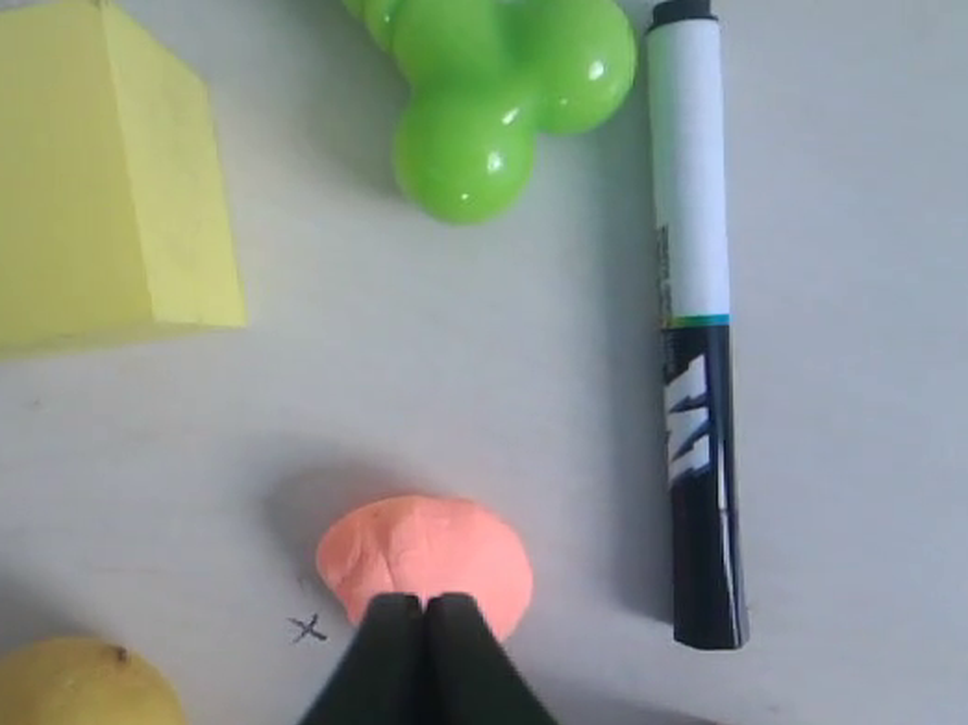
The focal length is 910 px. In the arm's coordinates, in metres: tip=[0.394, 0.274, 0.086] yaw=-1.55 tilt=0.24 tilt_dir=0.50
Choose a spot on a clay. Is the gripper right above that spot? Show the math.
Clay: pixel (426, 550)
Going straight down, the gripper lands at: (460, 500)
Error right in the picture ≈ -0.006 m
Error up in the picture ≈ -0.010 m
Picture right, in the arm's axes = (cos(yaw), sin(yaw)) = (cos(-1.55), sin(-1.55)) = (0.021, -1.000)
Picture up, in the arm's axes = (-sin(yaw), cos(yaw)) = (1.000, 0.021)
Move = error right × picture right + error up × picture up = -0.006 × (0.021, -1.000) + (-0.010) × (1.000, 0.021) = (-0.010, 0.006) m
Goal = tip + move = (0.394, 0.274) + (-0.010, 0.006) = (0.384, 0.280) m
Length of the move = √((-0.010)² + 0.006²) = 0.012 m
Lined up (within 0.02 m)? 0.012 < 0.02, so yes
